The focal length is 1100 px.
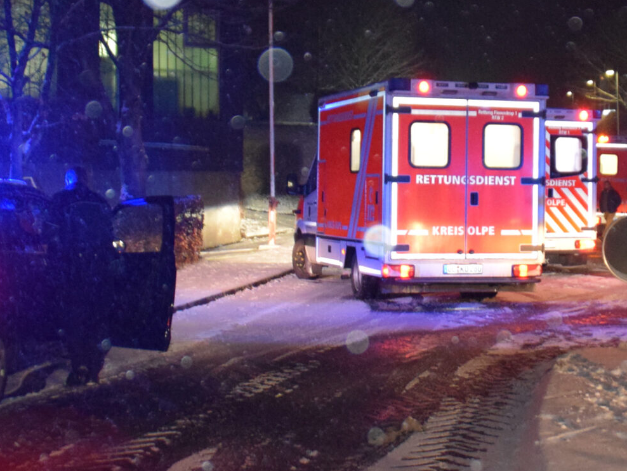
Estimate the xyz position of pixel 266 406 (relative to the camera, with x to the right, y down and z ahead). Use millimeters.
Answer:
(-355, 1388, 9292)

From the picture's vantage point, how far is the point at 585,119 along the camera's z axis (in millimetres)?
20592

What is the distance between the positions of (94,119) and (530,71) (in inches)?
1819

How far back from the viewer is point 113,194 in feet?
107

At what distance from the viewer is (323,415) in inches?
351

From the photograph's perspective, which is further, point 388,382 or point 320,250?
point 320,250

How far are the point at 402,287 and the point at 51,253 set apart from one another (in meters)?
6.60

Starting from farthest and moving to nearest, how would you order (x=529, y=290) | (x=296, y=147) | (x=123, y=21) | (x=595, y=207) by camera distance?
(x=296, y=147), (x=123, y=21), (x=595, y=207), (x=529, y=290)

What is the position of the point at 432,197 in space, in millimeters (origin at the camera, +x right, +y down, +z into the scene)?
(1654, -526, 15237)

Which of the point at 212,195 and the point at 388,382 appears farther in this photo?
the point at 212,195

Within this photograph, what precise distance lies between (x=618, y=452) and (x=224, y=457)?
2.61m

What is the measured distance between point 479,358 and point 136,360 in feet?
11.7

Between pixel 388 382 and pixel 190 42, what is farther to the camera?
pixel 190 42

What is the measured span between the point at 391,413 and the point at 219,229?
69.3ft

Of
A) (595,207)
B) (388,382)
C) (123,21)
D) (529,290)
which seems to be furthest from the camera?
(123,21)

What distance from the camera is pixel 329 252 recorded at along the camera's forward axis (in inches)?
717

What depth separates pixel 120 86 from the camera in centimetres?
2906

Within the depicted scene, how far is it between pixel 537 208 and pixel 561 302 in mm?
1828

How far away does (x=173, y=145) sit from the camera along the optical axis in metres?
33.0

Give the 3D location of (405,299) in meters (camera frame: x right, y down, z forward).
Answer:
(1.48, 1.01, 17.55)

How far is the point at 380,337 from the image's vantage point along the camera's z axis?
13260mm

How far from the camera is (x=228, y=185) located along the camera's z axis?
33.1m

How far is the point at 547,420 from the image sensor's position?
24.8 feet
